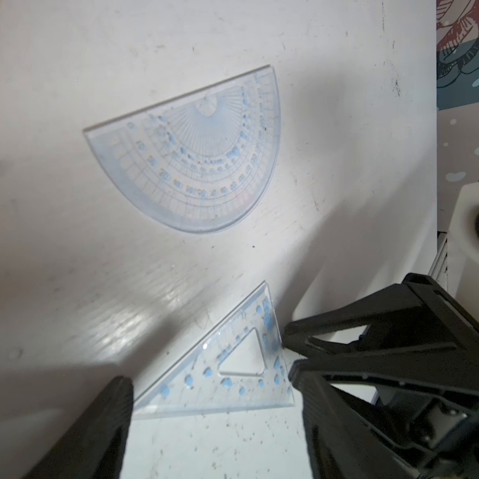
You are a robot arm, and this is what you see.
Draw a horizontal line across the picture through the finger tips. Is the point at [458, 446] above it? no
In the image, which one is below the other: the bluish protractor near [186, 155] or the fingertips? the fingertips
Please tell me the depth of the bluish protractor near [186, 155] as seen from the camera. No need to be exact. 11 centimeters
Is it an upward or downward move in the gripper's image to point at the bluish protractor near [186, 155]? up
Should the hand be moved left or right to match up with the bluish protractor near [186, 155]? left
